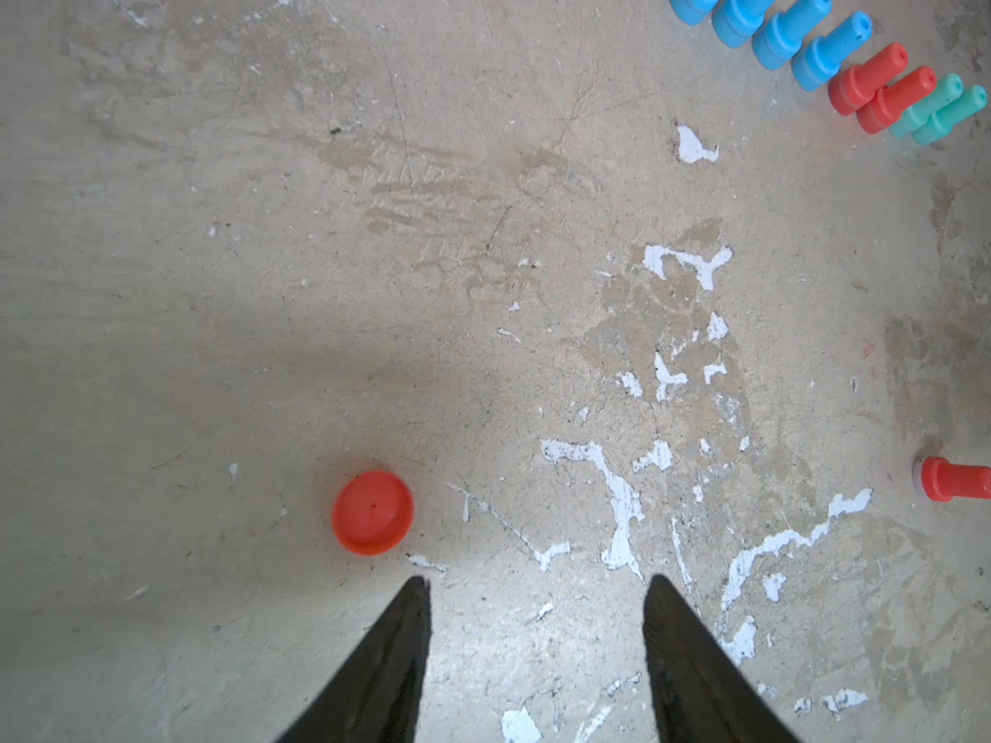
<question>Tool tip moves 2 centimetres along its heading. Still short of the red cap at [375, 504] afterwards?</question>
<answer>yes</answer>
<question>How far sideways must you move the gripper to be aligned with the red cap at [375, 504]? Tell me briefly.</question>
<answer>Approximately 6 centimetres to the left.</answer>
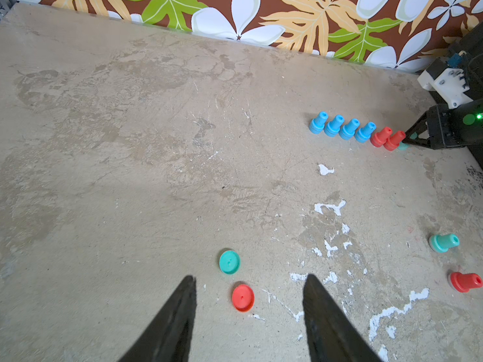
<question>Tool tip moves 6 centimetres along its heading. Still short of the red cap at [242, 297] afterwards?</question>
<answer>yes</answer>
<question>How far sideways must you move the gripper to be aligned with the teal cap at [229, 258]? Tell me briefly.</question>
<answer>Approximately 3 centimetres to the left.</answer>
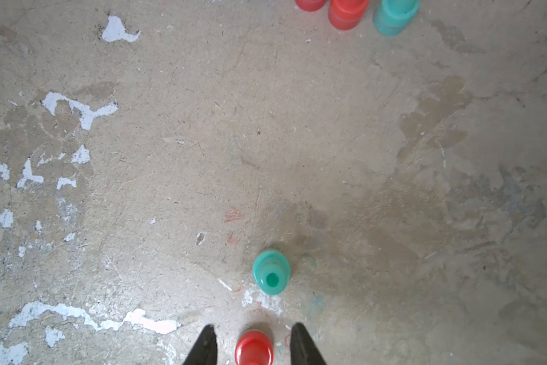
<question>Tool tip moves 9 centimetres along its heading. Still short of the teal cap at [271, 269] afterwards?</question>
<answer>no</answer>
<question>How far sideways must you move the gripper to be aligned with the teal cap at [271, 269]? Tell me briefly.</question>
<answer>Approximately 1 centimetre to the right.</answer>
